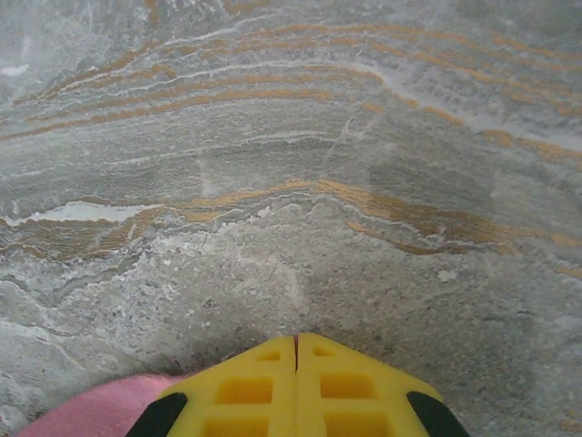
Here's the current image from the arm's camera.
Say the depth of the surface at 258,340.
(A) 3.2 cm (B) 7.0 cm (C) 10.2 cm (D) 4.7 cm
Answer: C
Quick one: depth of the surface at 295,30?
(A) 34.0 cm (B) 17.7 cm (C) 9.2 cm
Answer: C
Who's farther from the camera here, the surface at 172,129 or the surface at 524,151?
(A) the surface at 524,151 (B) the surface at 172,129
Answer: B
Estimate the camera's range to the surface at 101,286.
(A) 5.0 cm (B) 12.0 cm (C) 7.8 cm
Answer: B
